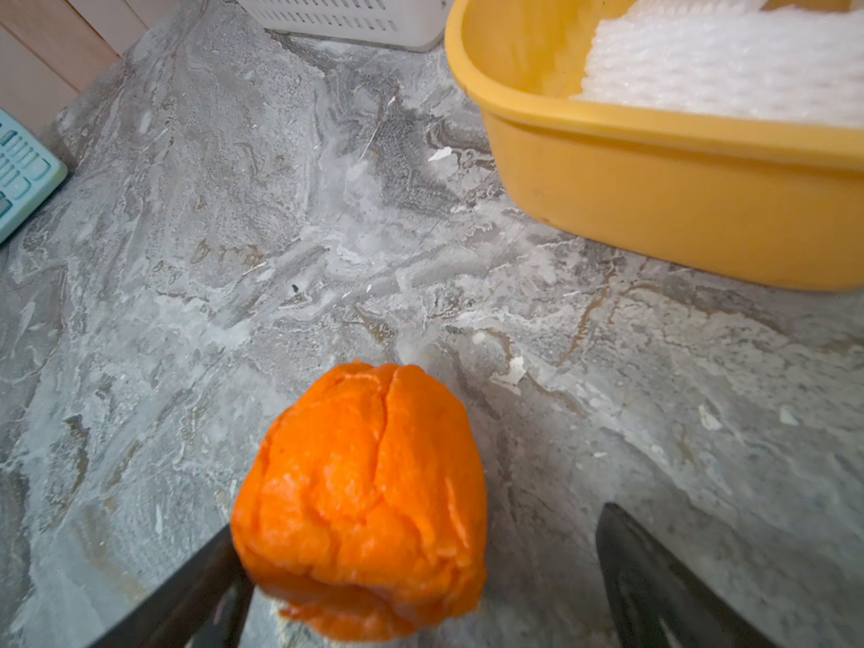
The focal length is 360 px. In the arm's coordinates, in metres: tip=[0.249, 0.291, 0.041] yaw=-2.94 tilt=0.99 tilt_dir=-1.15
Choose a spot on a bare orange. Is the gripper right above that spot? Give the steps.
Bare orange: at (363, 500)
Going straight down, the gripper lands at: (436, 525)
Gap right in the picture: about -0.004 m
Gap up in the picture: about 0.004 m
Picture right, in the arm's axes = (cos(yaw), sin(yaw)) = (cos(-2.94), sin(-2.94)) = (-0.980, -0.200)
Picture up, in the arm's axes = (-sin(yaw), cos(yaw)) = (0.200, -0.980)
Move = gap right * picture right + gap up * picture up = -0.004 * (-0.980, -0.200) + 0.004 * (0.200, -0.980) = (0.005, -0.003) m
Goal = tip + move = (0.249, 0.291) + (0.005, -0.003) = (0.254, 0.288) m
Distance to move = sqrt(0.005^2 + (-0.003)^2) = 0.006 m
Lined up (within 0.02 m)? 0.006 < 0.02, so yes
